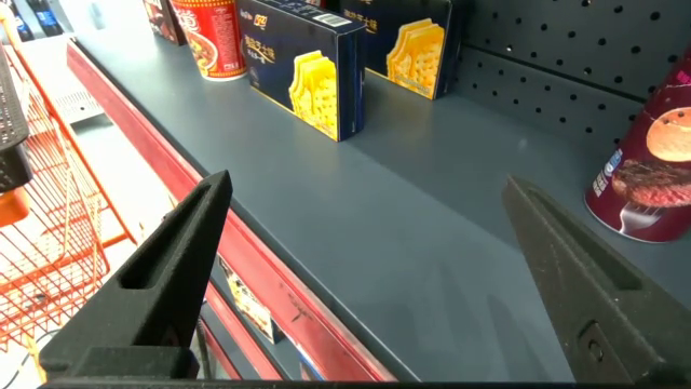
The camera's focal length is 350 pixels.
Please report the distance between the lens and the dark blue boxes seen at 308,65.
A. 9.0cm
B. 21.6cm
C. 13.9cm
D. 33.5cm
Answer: D. 33.5cm
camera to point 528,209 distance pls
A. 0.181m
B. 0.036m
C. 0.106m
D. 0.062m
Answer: C. 0.106m
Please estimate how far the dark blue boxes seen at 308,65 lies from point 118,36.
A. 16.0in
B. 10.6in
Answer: A. 16.0in
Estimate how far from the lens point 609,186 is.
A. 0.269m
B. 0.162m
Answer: A. 0.269m
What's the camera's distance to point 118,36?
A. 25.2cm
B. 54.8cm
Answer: B. 54.8cm
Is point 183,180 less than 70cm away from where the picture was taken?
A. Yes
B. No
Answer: A. Yes
